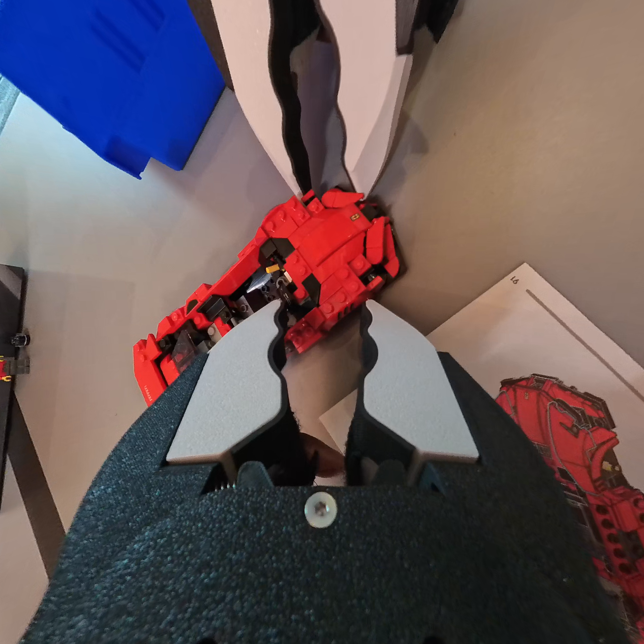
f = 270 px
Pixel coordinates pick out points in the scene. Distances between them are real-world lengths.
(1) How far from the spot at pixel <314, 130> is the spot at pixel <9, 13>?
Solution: 13.4 cm
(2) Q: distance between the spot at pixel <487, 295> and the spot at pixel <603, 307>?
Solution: 4.1 cm
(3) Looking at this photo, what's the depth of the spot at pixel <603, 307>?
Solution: 10.9 cm
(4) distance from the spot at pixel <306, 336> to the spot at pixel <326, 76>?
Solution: 16.0 cm
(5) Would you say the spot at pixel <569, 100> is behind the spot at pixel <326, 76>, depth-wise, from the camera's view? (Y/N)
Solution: N
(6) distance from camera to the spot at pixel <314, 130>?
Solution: 16.6 cm
